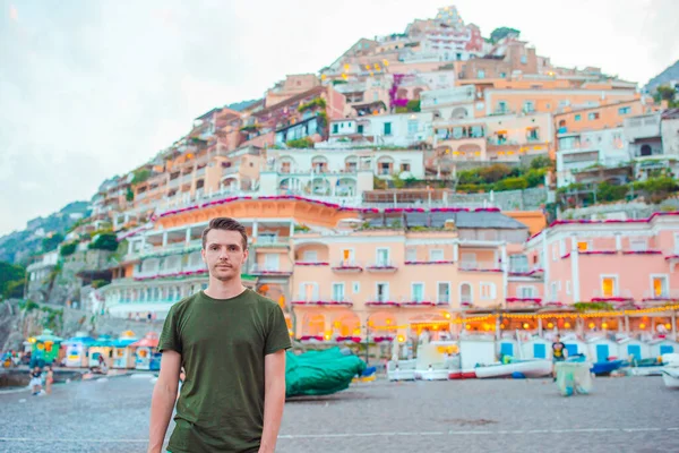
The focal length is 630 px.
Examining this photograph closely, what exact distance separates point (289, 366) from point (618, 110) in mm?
55112

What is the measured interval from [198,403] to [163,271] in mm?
47247

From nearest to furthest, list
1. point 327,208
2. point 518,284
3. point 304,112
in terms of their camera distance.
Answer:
1. point 518,284
2. point 327,208
3. point 304,112

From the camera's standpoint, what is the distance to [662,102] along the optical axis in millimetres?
65688

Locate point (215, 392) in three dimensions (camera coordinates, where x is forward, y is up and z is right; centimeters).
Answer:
(357, -95, -71)

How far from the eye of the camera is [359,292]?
3894 centimetres

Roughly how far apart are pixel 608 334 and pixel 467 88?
47.9 metres

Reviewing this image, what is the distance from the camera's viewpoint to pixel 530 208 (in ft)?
172

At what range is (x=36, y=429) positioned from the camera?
1230 centimetres

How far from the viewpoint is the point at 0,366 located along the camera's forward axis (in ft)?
133

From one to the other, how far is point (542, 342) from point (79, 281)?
5340cm

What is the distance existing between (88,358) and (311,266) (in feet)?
48.5

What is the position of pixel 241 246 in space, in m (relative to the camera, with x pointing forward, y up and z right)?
(3.84, -0.12, -0.60)

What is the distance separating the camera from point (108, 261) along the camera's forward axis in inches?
2596

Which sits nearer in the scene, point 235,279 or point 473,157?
point 235,279

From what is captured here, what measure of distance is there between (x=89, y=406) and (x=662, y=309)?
27133mm

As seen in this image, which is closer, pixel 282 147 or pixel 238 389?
pixel 238 389

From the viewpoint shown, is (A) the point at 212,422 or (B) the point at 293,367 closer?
(A) the point at 212,422

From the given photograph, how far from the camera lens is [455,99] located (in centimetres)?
7356

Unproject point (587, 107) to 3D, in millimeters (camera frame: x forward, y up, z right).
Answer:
(64375, 12296, 25582)

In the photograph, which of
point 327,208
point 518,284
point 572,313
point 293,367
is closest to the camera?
point 293,367

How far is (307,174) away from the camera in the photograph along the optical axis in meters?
54.9

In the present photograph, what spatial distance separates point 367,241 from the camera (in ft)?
129
